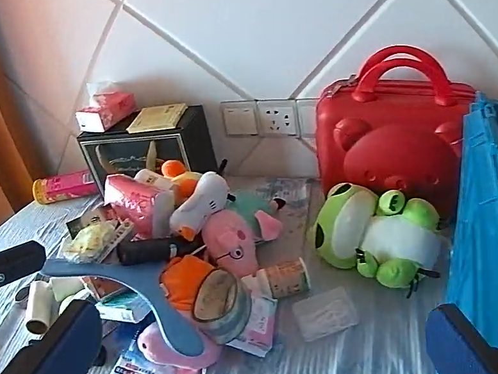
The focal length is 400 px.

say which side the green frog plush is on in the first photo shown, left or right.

Right

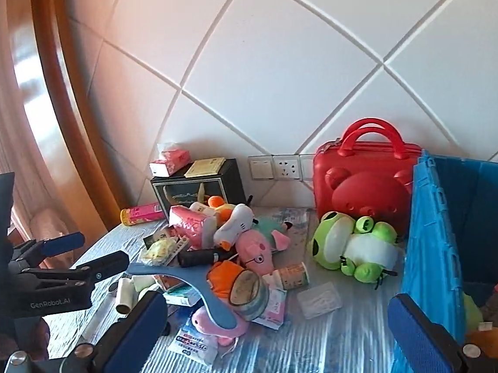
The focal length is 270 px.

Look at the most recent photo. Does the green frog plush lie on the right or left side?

Right

